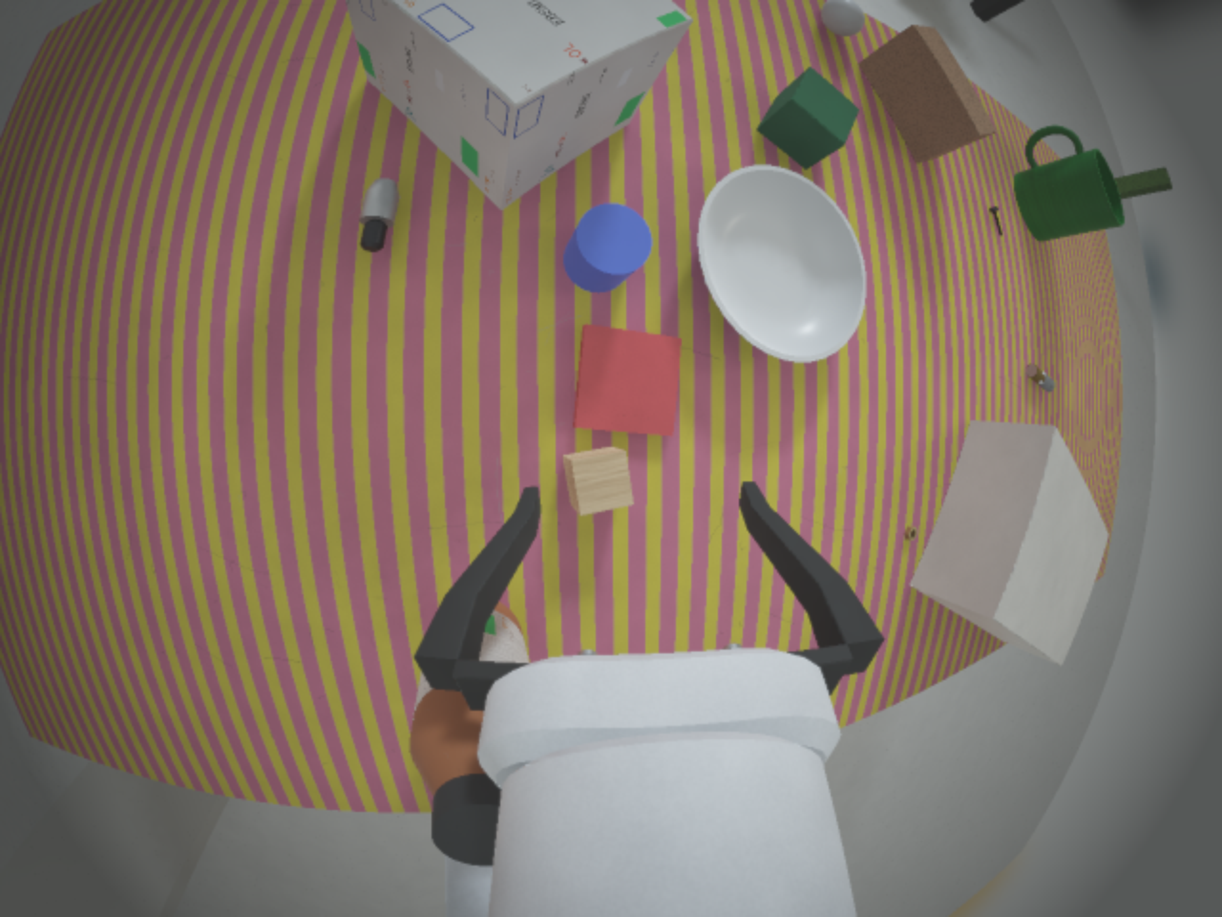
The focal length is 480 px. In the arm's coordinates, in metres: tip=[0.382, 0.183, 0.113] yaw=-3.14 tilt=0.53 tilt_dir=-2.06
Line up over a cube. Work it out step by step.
Cube: at (598, 480)
Going straight down, the gripper lands at: (621, 486)
Gap right in the image ≈ -0.011 m
Gap up in the image ≈ 0.003 m
Image right, in the arm's axes = (cos(yaw), sin(yaw)) = (cos(-3.14), sin(-3.14)) = (-1.000, -0.002)
Image up, in the arm's axes = (-sin(yaw), cos(yaw)) = (0.002, -1.000)
Move = gap right × image right + gap up × image up = -0.011 × (-1.000, -0.002) + 0.003 × (0.002, -1.000) = (0.011, -0.003) m
New position = tip + move = (0.382, 0.183) + (0.011, -0.003) = (0.393, 0.180) m
Length of the move = √(0.011² + (-0.003)²) = 0.011 m
Lined up before moving (within 0.02 m)? 0.011 < 0.02, so yes
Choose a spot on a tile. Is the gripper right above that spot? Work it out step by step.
Tile: at (627, 381)
Going straight down, the gripper lands at: (621, 486)
Gap right in the image ≈ 0.009 m
Gap up in the image ≈ 0.048 m
Image right, in the arm's axes = (cos(yaw), sin(yaw)) = (cos(-3.14), sin(-3.14)) = (-1.000, -0.002)
Image up, in the arm's axes = (-sin(yaw), cos(yaw)) = (0.002, -1.000)
Move = gap right × image right + gap up × image up = 0.009 × (-1.000, -0.002) + 0.048 × (0.002, -1.000) = (-0.009, -0.048) m
New position = tip + move = (0.382, 0.183) + (-0.009, -0.048) = (0.373, 0.135) m
Length of the move = √((-0.009)² + (-0.048)²) = 0.049 m
Lined up (within 0.02 m)? 0.049 ≥ 0.02, so no
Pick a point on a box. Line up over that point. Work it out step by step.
Box: at (516, 75)
Going straight down, the gripper lands at: (621, 486)
Gap right in the image ≈ -0.052 m
Gap up in the image ≈ 0.150 m
Image right, in the arm's axes = (cos(yaw), sin(yaw)) = (cos(-3.14), sin(-3.14)) = (-1.000, -0.002)
Image up, in the arm's axes = (-sin(yaw), cos(yaw)) = (0.002, -1.000)
Move = gap right × image right + gap up × image up = -0.052 × (-1.000, -0.002) + 0.150 × (0.002, -1.000) = (0.052, -0.150) m
New position = tip + move = (0.382, 0.183) + (0.052, -0.150) = (0.434, 0.033) m
Length of the move = √(0.052² + (-0.150)²) = 0.159 m
Lined up before moving (within 0.02 m)? 0.159 ≥ 0.02, so no
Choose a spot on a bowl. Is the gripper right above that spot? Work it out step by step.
Bowl: at (781, 262)
Going straight down, the gripper lands at: (621, 486)
Gap right in the image ≈ 0.106 m
Gap up in the image ≈ 0.119 m
Image right, in the arm's axes = (cos(yaw), sin(yaw)) = (cos(-3.14), sin(-3.14)) = (-1.000, -0.002)
Image up, in the arm's axes = (-sin(yaw), cos(yaw)) = (0.002, -1.000)
Move = gap right × image right + gap up × image up = 0.106 × (-1.000, -0.002) + 0.119 × (0.002, -1.000) = (-0.106, -0.119) m
New position = tip + move = (0.382, 0.183) + (-0.106, -0.119) = (0.276, 0.064) m
Length of the move = √((-0.106)² + (-0.119)²) = 0.159 m
Lined up (within 0.02 m)? 0.159 ≥ 0.02, so no
